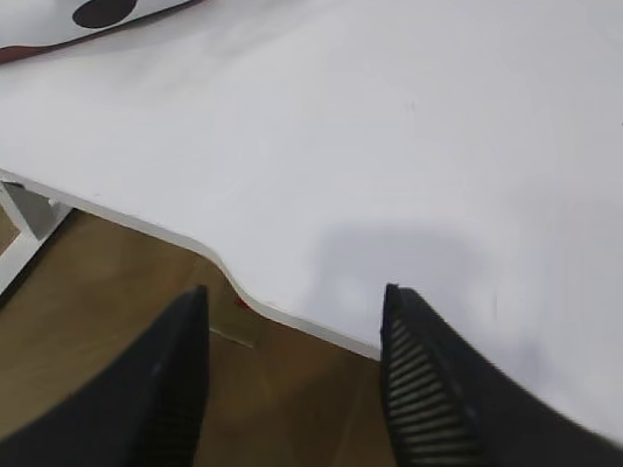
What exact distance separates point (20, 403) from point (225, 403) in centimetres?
40.3

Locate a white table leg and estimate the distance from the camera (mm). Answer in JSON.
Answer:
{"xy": [5, 264], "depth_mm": 1266}

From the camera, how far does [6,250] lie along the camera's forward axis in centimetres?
128.9

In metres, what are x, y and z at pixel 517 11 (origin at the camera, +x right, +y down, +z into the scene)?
(0.184, -0.198, 0.510)

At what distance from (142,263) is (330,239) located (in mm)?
1040

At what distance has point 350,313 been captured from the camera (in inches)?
13.65

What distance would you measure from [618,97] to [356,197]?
232 millimetres

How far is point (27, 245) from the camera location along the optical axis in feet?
4.249

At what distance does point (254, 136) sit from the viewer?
0.422 metres

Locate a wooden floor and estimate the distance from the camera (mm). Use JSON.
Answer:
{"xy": [96, 334], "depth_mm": 1231}

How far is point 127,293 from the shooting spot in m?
1.288

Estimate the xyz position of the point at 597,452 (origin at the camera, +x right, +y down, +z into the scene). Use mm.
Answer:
(33, 25, 68)

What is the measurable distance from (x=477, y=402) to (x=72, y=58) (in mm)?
473

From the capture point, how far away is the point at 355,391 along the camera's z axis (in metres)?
1.187

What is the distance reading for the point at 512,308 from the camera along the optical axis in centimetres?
35.1

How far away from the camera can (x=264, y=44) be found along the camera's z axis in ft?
1.571

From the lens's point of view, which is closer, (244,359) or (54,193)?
(54,193)

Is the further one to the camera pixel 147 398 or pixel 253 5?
pixel 253 5

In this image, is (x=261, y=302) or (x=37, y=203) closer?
(x=261, y=302)
